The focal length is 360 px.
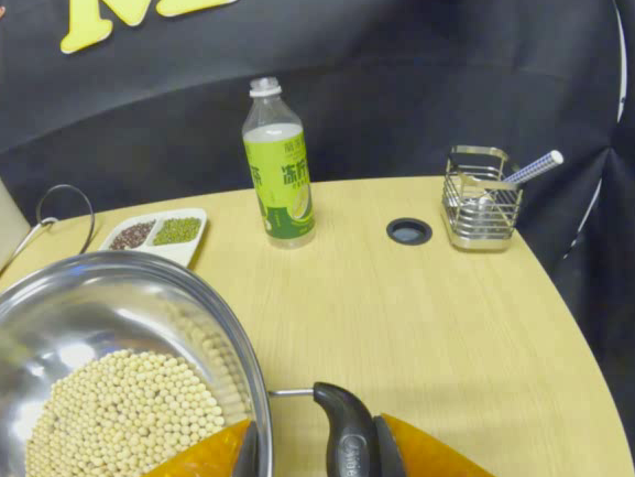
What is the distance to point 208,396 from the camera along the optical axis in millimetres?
188

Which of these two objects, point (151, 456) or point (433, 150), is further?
point (433, 150)

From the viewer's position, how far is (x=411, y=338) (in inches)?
11.41

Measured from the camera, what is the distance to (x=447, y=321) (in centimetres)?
30.2

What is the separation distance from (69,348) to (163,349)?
87 millimetres

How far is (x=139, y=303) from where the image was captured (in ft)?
0.711

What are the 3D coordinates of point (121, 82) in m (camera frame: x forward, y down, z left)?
(0.520, -0.342, 0.351)

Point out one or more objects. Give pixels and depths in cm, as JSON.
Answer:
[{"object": "wooden table", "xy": [440, 344], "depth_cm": 28.0}]

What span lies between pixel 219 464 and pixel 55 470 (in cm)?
16.8

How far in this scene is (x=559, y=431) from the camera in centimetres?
18.8

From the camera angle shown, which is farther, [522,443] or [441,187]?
[441,187]

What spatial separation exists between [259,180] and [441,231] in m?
0.229

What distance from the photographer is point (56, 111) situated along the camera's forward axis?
522 mm

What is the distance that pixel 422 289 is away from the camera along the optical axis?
34.1 cm

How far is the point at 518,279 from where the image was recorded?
1.112ft

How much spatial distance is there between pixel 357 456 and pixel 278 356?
19.7 cm

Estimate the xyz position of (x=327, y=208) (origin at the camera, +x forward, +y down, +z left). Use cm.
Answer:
(48.8, -4.7, -1.4)

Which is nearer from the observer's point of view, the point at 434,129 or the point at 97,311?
the point at 97,311
